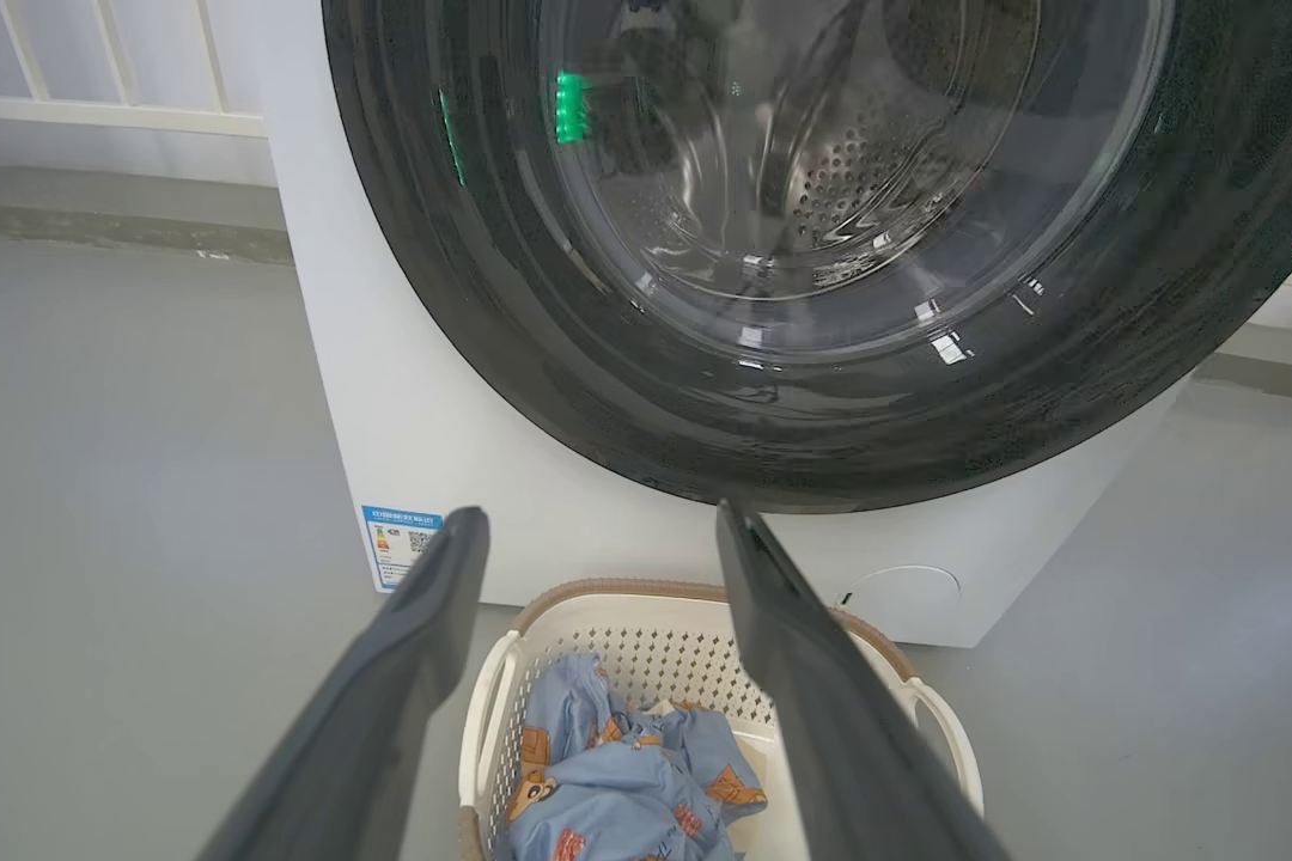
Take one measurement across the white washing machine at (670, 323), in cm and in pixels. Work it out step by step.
Actual size: about 50.9 cm
Endpoints: (310, 323), (1239, 323)
Size in pixels = 1239 - 310 = 929 px
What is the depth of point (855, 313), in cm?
36.7
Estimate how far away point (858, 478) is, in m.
0.38
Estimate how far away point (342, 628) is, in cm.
52.2
